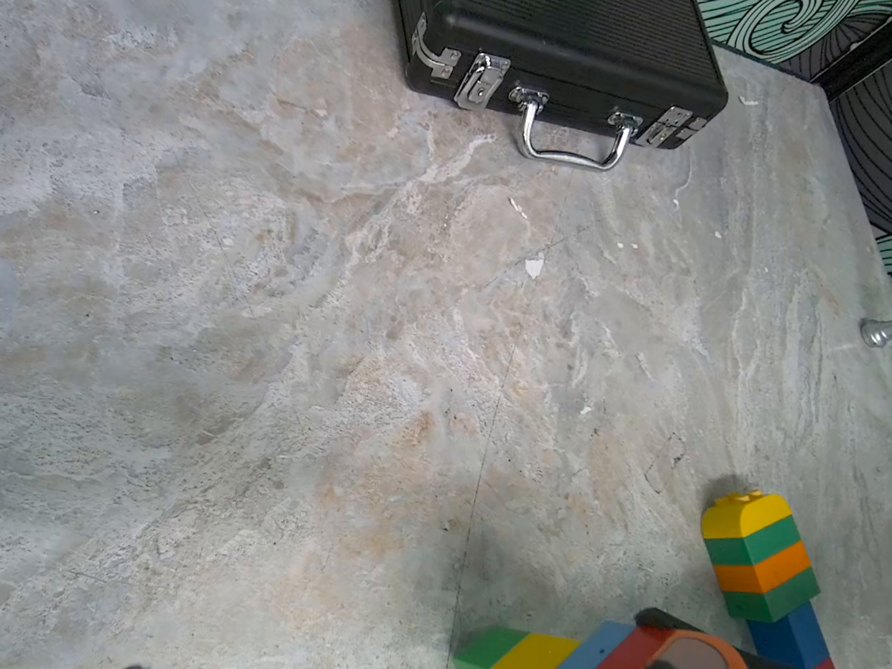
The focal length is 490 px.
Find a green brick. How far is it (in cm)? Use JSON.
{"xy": [757, 607], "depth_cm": 35.0}
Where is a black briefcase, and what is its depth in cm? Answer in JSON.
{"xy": [571, 44], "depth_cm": 36.3}
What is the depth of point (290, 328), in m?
0.294
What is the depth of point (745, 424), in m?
0.433
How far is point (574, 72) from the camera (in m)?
0.375
